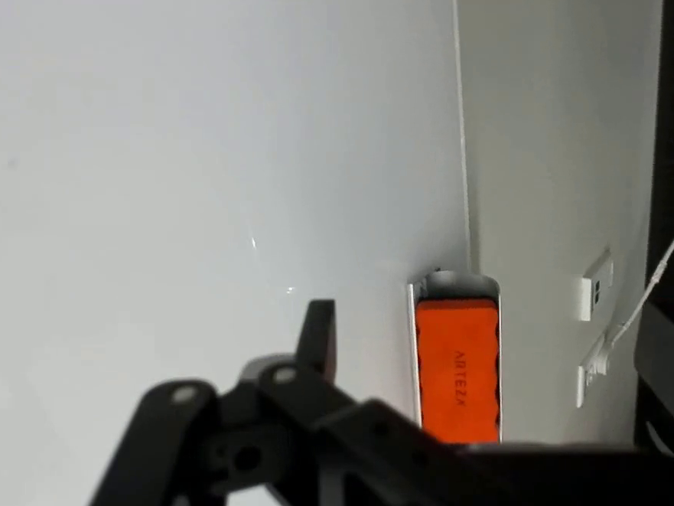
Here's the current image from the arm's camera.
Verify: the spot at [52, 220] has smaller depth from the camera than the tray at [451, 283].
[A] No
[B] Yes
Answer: [B]
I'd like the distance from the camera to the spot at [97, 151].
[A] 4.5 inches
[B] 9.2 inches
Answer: [B]
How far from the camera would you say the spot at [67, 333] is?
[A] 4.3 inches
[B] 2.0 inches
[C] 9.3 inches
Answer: [C]
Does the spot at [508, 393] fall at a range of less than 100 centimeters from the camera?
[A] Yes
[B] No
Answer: [A]
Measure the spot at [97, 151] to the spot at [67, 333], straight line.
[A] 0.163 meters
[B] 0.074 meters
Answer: [B]
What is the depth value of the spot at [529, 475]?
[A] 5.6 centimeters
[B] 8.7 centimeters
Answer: [B]
